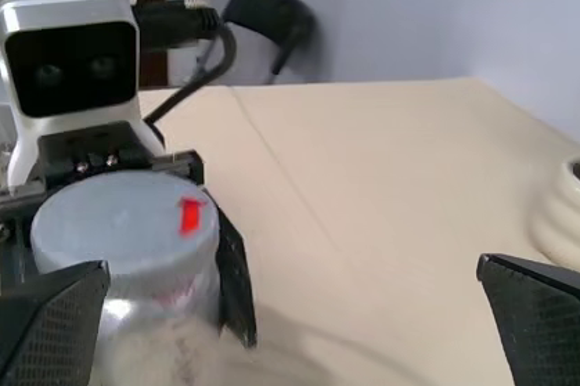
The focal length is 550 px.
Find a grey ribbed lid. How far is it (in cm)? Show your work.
Location: (126, 219)
Opposite edges: (31, 233), (218, 233)
Apparent size = 218 − 31 = 187 px
Physical size ≈ 4.5 cm
Distance from the camera = focal length × physical size ÷ apparent size = 550 × 4.5 ÷ 187 = 13.2 cm
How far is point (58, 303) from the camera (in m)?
0.078
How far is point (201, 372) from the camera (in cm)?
14.9
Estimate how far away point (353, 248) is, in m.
0.469
